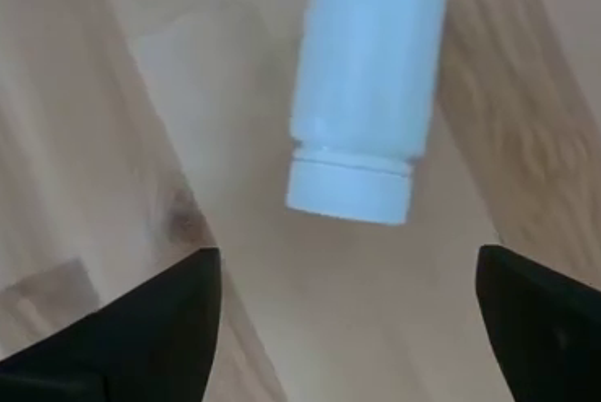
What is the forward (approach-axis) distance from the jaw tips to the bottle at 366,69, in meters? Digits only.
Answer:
0.043
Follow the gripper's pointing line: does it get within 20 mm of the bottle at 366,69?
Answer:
nope
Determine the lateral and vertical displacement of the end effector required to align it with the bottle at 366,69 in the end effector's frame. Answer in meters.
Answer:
right: 0.005, up: 0.035
